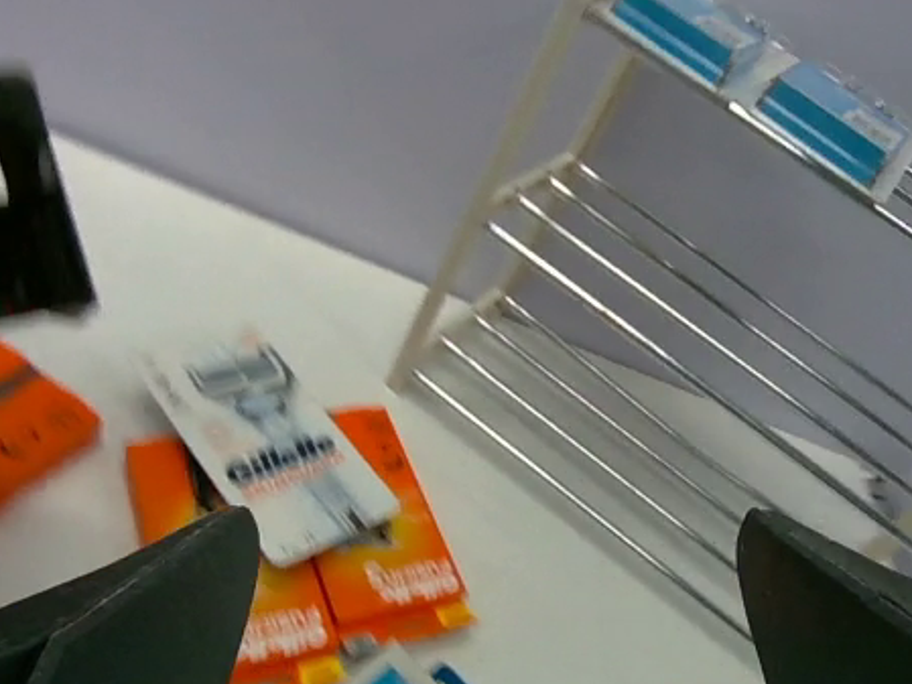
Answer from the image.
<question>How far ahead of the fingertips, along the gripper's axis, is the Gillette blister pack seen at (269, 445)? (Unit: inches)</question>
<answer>10.1in</answer>
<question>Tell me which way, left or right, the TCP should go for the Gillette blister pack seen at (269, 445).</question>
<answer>left</answer>
